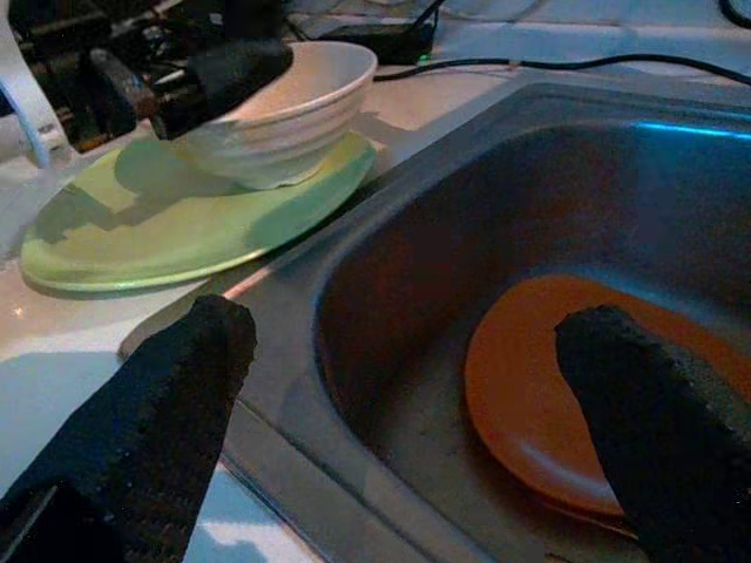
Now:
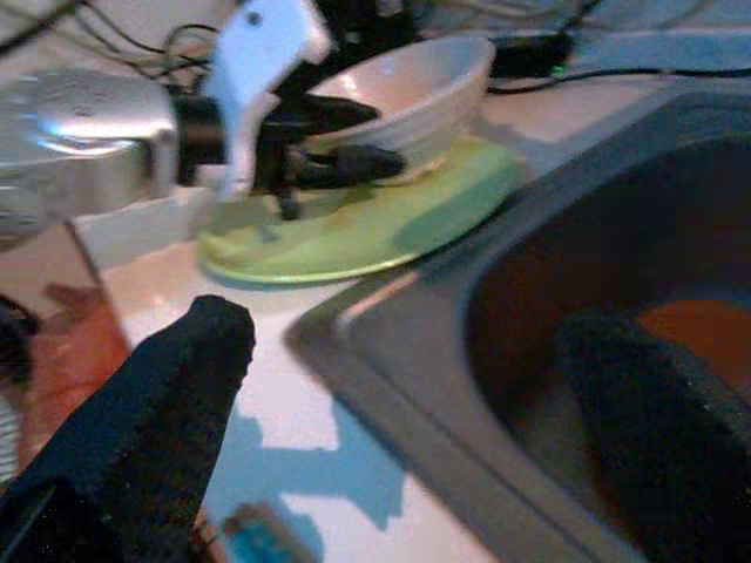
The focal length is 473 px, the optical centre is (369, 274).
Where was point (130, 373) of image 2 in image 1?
on the gripper
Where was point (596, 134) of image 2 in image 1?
[452, 121]
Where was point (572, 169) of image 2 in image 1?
[428, 156]
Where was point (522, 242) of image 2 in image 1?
[379, 230]
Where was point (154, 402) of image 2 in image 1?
on the gripper
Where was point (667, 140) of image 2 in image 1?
[513, 126]
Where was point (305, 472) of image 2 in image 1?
hidden
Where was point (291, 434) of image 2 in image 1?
hidden
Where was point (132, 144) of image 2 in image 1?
out of view
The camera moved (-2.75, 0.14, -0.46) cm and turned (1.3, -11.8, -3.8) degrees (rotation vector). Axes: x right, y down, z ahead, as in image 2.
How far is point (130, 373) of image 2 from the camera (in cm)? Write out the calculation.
Same point in image 1: it moves with the camera, so can't triangulate
Depth by eye ≈ 7.1 cm
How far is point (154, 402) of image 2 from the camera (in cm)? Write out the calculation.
Same point in image 1: it moves with the camera, so can't triangulate
Depth by eye ≈ 6.5 cm
